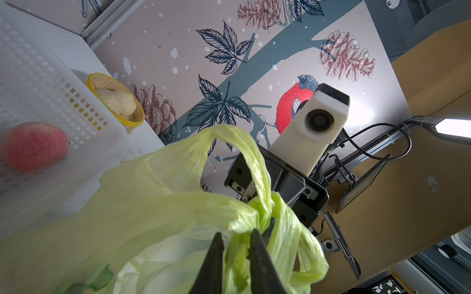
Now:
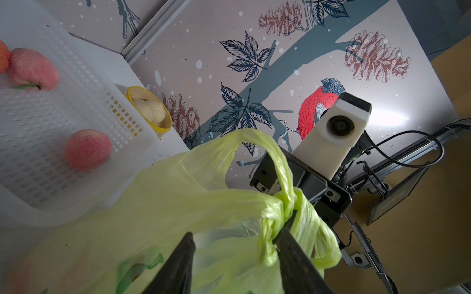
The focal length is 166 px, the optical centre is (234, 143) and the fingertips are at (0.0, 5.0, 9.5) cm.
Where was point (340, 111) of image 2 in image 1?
[319, 104]
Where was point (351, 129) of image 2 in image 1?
[330, 124]
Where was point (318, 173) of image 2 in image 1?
[296, 171]
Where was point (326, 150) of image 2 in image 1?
[304, 146]
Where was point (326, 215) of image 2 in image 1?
[304, 213]
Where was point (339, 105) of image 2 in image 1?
[319, 98]
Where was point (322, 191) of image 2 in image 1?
[300, 191]
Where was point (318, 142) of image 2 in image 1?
[296, 138]
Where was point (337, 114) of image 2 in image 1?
[316, 108]
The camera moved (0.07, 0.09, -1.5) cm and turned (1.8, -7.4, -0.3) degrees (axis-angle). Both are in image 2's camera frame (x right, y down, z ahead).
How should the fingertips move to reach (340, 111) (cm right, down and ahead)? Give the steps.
In image 1: (319, 104)
Lens distortion: small
With the camera's turn undone = (319, 104) rotated by (-1.8, 7.4, 0.3) degrees = (348, 107)
Parallax in x = 348 - 340 = 8 px, too small to triangulate
Depth by eye ≈ 14.5 cm
Right of the camera = (x - centre x) * depth / focal length = (340 - 234) * 14.5 / 166 = 9.3 cm
Down from the camera = (y - centre y) * depth / focal length = (111 - 143) * 14.5 / 166 = -2.8 cm
Offset = (right, down, depth) - fingertips = (9.3, -2.8, 14.5) - (0.0, 5.0, 9.5) = (9.3, -7.8, 5.0) cm
Between the fingers? no
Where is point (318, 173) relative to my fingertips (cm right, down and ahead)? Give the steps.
In image 1: (296, 171)
Lens distortion: small
With the camera's turn undone = (296, 171) rotated by (-1.8, 7.4, 0.3) degrees = (322, 179)
Parallax in y = 179 - 173 = 6 px, too small to triangulate
Depth by eye ≈ 18.7 cm
Right of the camera ≈ 9.5 cm
Down from the camera ≈ 3.2 cm
Offset = (right, down, depth) - fingertips = (9.5, 3.2, 18.7) - (0.0, 5.0, 9.5) = (9.5, -1.8, 9.2) cm
Between the fingers? no
